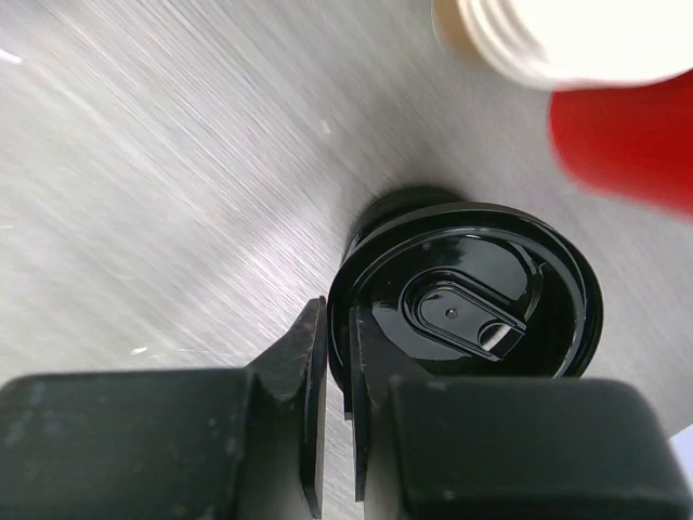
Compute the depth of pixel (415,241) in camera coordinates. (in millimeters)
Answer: about 131 millimeters
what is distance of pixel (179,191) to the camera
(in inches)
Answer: about 10.0 inches
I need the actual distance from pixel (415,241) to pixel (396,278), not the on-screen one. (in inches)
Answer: about 0.9 inches
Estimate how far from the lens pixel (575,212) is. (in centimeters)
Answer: about 27.7 centimeters
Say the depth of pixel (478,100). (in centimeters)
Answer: about 24.8 centimeters
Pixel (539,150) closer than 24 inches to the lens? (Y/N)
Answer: Y
